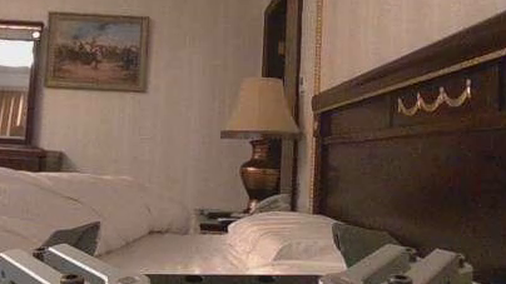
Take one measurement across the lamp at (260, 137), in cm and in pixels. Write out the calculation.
Physical span ≈ 55.7 cm
Opposite edges: (242, 82), (277, 186)
Span in pixels = sqrt((277 - 242)^2 + (186 - 82)^2) = 110 px
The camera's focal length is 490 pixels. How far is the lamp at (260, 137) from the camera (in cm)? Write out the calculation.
Distance = focal length * physical span / span in pixels = 490 * 55.7 / 110 = 248.1 cm
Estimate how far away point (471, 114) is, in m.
1.00
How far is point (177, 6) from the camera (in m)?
3.74
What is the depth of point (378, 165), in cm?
144.7
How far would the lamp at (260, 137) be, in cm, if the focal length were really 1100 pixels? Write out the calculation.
Distance = focal length * physical span / span in pixels = 1100 * 55.7 / 110 = 557.0 cm
